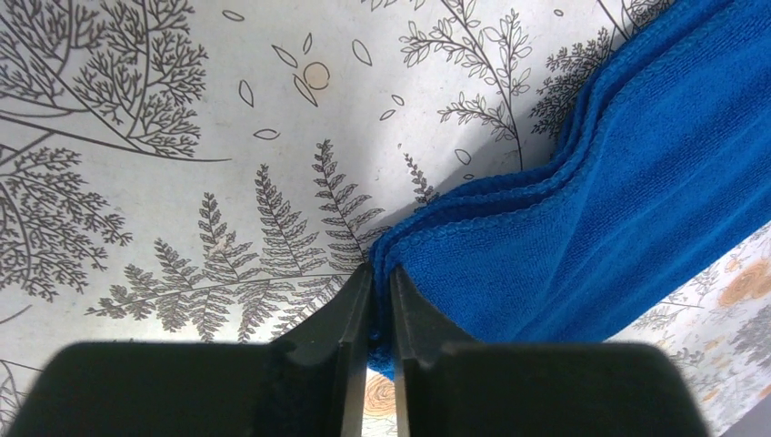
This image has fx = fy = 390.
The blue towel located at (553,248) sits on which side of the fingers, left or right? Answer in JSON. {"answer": "right"}
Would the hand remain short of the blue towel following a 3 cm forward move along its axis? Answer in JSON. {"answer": false}
